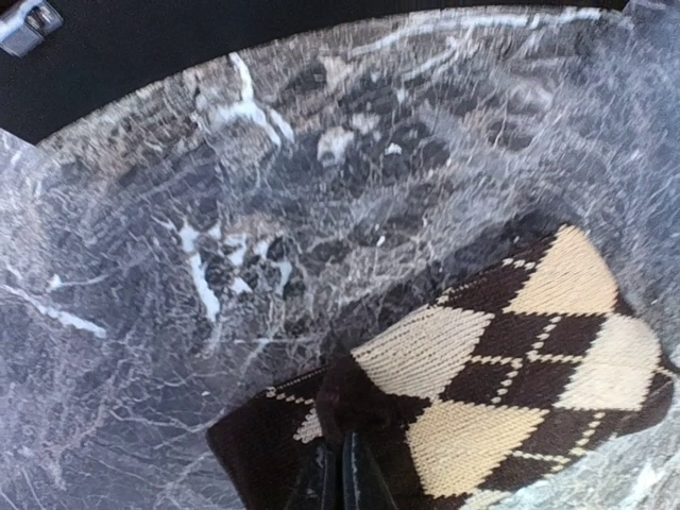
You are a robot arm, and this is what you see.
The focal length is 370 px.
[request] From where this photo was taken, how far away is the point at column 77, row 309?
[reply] about 13.6 centimetres
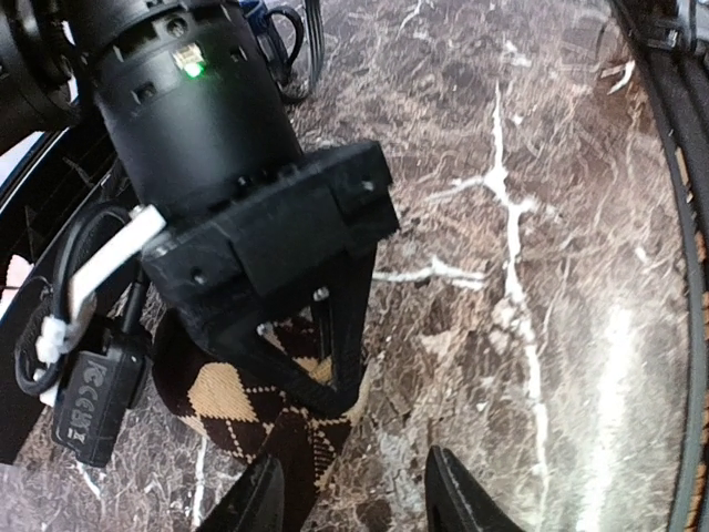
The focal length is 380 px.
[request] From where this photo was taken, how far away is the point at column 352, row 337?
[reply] about 14.0 centimetres
